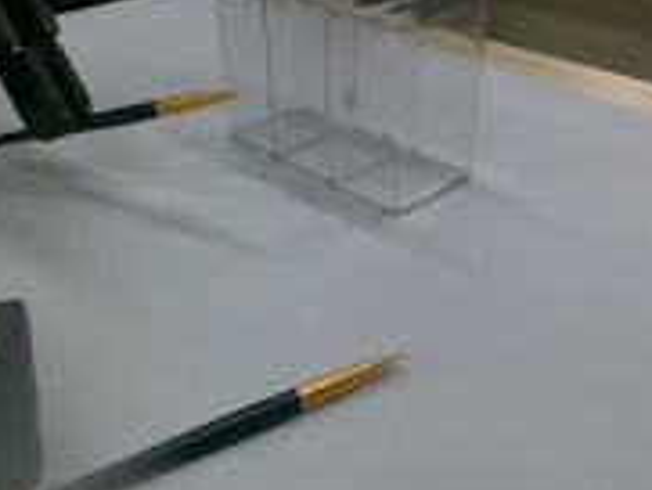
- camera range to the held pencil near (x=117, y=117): 37.6 cm.
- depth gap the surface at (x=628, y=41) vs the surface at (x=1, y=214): 120.6 cm.
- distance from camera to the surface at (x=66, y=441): 23.7 cm.
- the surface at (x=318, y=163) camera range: 37.4 cm.
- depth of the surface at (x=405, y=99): 32.3 cm.
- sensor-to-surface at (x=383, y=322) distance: 28.5 cm.
